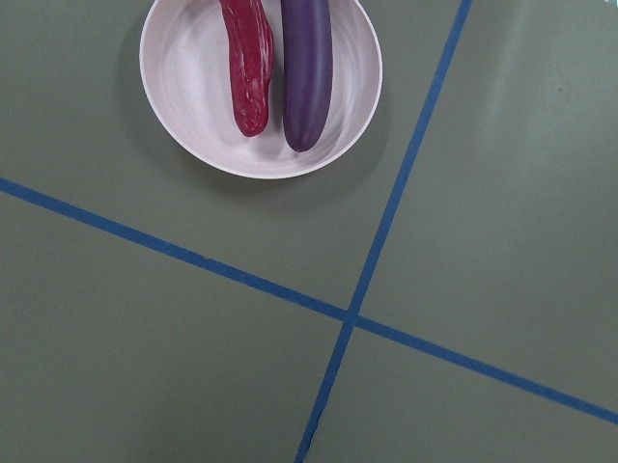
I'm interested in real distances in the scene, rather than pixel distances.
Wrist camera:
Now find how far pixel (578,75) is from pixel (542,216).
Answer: Estimated: 15.0 centimeters.
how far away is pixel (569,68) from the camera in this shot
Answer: 44.2 centimeters or so.
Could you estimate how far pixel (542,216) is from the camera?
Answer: It's about 42.3 centimeters away.
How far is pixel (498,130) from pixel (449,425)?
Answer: The distance is about 27.4 centimeters.
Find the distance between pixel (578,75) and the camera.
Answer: 44.3 centimeters, roughly.
